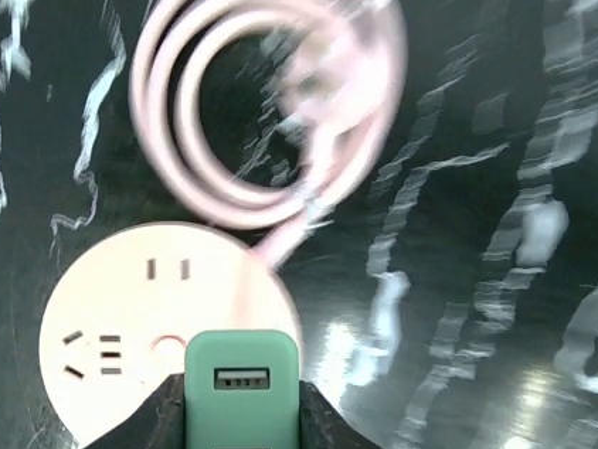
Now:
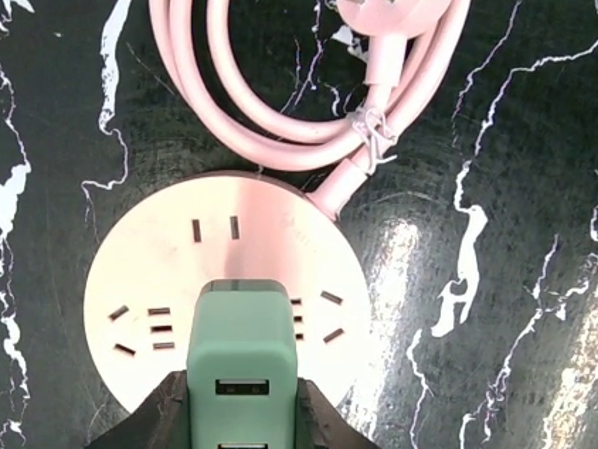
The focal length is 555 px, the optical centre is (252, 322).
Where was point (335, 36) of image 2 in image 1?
[278, 126]
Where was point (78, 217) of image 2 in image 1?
[44, 249]
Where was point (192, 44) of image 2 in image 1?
[166, 112]
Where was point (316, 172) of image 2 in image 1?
[258, 231]
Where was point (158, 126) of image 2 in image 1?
[126, 179]
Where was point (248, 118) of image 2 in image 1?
[207, 179]
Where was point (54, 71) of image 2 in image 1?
[41, 122]
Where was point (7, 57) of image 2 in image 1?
[1, 107]
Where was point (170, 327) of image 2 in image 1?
[119, 354]
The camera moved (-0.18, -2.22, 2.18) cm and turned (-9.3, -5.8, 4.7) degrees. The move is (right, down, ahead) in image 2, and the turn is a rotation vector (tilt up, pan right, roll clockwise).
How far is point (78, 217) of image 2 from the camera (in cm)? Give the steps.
Match in image 1: (44, 249)
Lens distortion: small
Corrected for the turn = (44, 249) rotated by (9.3, 5.8, -4.7) degrees = (92, 174)
Shift in y = 174 - 217 = -43 px
Pixels from centre = 174 - 322 = -148 px
Depth = (focal length * move down - pixels from centre * move ahead) / shift = (555 * (-2.22) - (-148) * 2.18) / (-43) = (-1232.1 - (-322.64)) / (-43) = -909.46 / (-43) = 21.2 cm
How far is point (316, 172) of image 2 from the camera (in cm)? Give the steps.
Match in image 1: (258, 231)
Lens distortion: small
Corrected for the turn = (258, 231) rotated by (9.3, 5.8, -4.7) degrees = (304, 132)
Shift in y = 132 - 172 = -40 px
Pixels from centre = 132 - 322 = -190 px
Depth = (focal length * move down - pixels from centre * move ahead) / shift = (555 * (-2.22) - (-190) * 2.18) / (-40) = (-1232.1 - (-414.2)) / (-40) = -817.9 / (-40) = 20.4 cm
